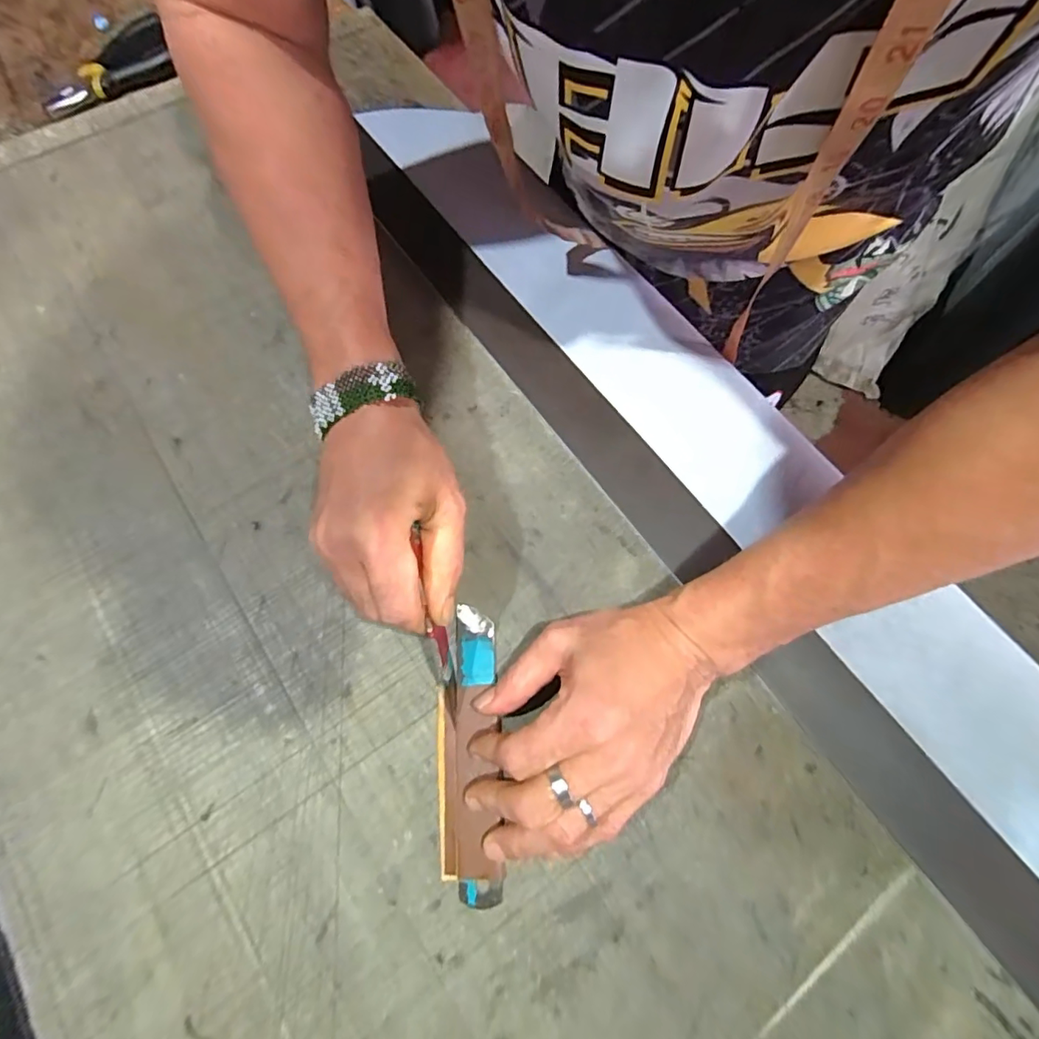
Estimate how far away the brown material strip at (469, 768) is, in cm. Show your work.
Edges: (464, 687), (471, 880)
Physical size ~ 11.1 cm
Apparent size = sqrt((471 - 464)**2 + (880 - 687)**2) = 193 px
Focal length ~ 520 px
Distance = focal length * physical size / apparent size = 520 * 11.1 / 193 = 29.9 cm
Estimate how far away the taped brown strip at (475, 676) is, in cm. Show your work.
Edges: (479, 612), (481, 910)
Physical size ~ 17.5 cm
Apparent size = sqrt((481 - 479)**2 + (910 - 612)**2) = 298 px
Distance = focal length * physical size / apparent size = 520 * 17.5 / 298 = 30.5 cm
